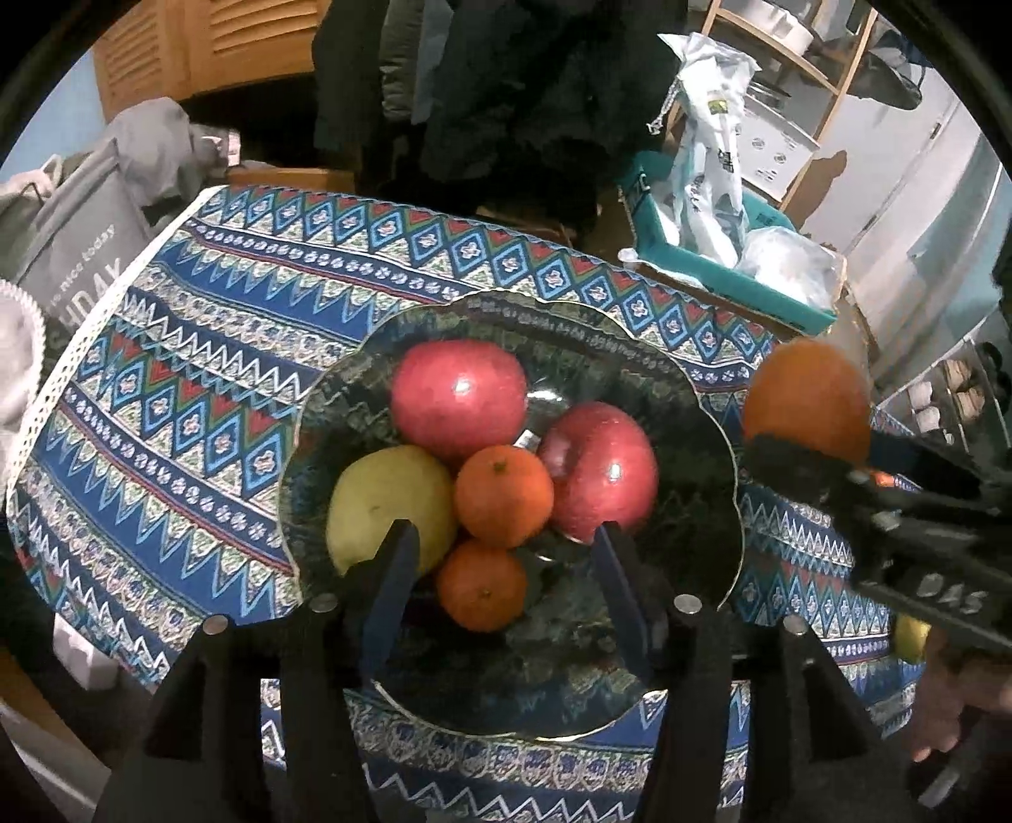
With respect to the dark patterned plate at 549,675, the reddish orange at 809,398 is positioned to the right in the frame.
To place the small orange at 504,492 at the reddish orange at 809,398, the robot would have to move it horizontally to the right in the image.
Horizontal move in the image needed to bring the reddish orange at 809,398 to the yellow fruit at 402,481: left.
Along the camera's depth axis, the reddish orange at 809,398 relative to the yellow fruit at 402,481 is closer.
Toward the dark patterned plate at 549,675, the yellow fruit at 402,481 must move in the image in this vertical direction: down.
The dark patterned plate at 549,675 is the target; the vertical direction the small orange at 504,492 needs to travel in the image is down.
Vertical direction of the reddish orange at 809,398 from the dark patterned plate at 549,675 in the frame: up
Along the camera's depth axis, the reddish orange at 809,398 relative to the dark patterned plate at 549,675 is closer.
